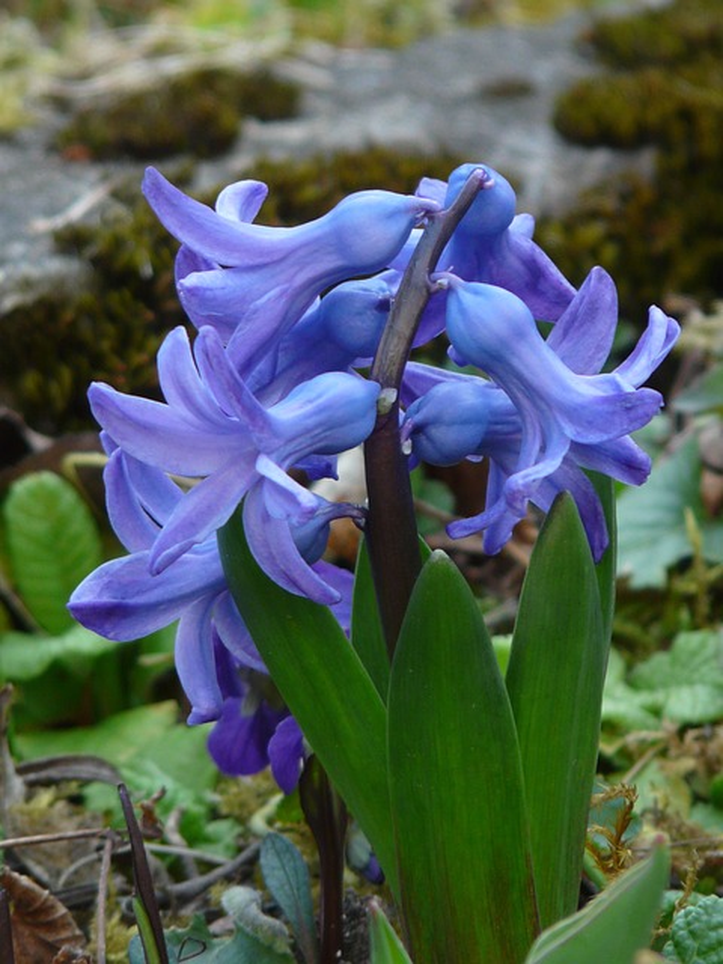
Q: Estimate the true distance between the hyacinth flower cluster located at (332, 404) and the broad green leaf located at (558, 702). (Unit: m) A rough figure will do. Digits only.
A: 0.06
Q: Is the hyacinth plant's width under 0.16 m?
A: Yes
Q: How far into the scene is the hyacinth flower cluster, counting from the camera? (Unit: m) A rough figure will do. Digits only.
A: 0.27
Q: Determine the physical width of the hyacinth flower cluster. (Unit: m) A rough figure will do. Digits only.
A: 0.09
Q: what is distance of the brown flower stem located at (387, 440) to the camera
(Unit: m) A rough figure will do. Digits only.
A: 0.28
